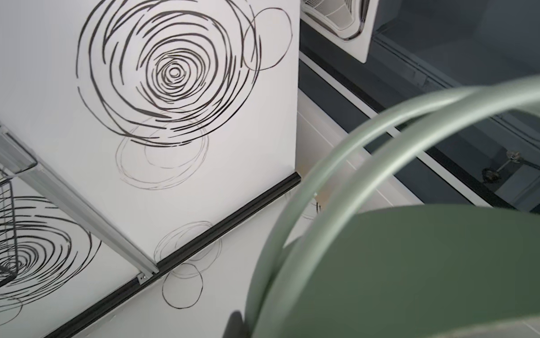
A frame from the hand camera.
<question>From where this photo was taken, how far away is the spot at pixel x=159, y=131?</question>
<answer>~56.5 cm</answer>
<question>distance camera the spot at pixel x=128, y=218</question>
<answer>~67.8 cm</answer>
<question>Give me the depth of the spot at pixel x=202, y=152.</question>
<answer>~67.3 cm</answer>
